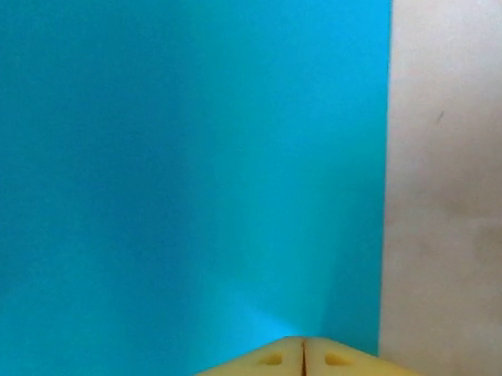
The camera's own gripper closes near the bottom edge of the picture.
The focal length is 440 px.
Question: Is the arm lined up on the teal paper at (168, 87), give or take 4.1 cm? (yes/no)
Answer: No.

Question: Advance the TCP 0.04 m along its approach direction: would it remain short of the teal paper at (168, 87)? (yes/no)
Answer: No.

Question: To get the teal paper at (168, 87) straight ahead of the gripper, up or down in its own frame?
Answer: Up.

